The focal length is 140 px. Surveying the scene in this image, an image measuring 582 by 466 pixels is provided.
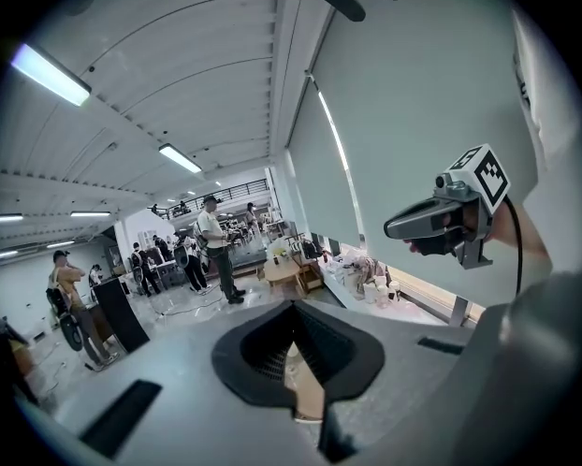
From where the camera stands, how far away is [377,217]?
98.2cm

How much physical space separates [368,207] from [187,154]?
3286mm

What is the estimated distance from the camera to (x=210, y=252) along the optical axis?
1977 millimetres

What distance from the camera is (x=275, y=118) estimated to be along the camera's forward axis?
1864mm

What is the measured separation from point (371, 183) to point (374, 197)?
0.107m

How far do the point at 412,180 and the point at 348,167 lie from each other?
601mm

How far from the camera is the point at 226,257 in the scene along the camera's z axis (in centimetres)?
210.7

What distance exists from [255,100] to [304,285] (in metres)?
2.841

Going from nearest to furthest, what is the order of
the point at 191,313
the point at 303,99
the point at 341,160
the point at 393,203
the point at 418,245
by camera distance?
the point at 418,245
the point at 393,203
the point at 341,160
the point at 303,99
the point at 191,313

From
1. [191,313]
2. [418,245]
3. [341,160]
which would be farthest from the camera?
[191,313]

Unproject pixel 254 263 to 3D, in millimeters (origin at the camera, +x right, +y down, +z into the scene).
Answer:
(-982, 834, 3746)

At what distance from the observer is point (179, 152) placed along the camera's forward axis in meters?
1.652

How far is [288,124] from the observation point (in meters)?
1.957

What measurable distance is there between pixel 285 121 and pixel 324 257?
7.336 feet

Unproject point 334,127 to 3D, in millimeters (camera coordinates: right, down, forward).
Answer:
(404, -973, 1093)

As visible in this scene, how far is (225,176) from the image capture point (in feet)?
11.651

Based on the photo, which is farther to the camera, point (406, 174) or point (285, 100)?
point (285, 100)

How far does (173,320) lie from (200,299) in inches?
28.33

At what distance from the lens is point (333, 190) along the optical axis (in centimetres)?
149.2

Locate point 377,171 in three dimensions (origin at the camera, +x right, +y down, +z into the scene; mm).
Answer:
(601, -424, 845)

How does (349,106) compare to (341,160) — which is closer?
(349,106)

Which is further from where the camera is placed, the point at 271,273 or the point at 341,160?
the point at 271,273

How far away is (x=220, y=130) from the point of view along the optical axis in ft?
6.395
